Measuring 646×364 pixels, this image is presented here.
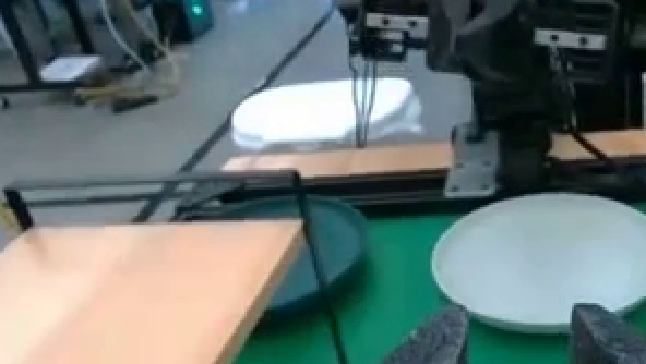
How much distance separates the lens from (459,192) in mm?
701

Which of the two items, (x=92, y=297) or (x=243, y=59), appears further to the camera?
(x=243, y=59)

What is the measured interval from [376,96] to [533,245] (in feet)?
3.185

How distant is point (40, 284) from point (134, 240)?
5.6 cm

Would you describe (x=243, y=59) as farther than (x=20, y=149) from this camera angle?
Yes

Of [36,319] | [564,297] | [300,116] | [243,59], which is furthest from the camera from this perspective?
[243,59]

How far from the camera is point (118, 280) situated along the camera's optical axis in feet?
1.402

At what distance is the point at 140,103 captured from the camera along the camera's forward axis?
151.36 inches

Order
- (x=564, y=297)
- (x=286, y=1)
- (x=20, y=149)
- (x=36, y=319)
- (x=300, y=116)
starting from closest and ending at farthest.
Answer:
(x=36, y=319)
(x=564, y=297)
(x=300, y=116)
(x=20, y=149)
(x=286, y=1)

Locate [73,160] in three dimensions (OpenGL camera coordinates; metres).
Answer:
(-1.045, 0.085, -3.298)

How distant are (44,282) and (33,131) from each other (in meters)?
3.503

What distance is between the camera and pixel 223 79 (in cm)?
394.1

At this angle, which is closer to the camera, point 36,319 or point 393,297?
point 36,319

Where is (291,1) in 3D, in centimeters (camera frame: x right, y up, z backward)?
(-19.2, 126.8, -519.1)

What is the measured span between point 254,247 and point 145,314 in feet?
0.238

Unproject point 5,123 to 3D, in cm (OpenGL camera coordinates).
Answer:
(-156.2, 28.6, -393.8)

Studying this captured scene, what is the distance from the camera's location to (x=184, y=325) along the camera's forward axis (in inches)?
14.69

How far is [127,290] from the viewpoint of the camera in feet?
1.357

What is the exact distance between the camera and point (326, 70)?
3693mm

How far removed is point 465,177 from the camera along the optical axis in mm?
723

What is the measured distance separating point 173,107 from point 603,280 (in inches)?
130.02

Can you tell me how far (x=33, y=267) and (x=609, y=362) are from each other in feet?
1.428

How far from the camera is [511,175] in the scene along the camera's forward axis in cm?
68.9
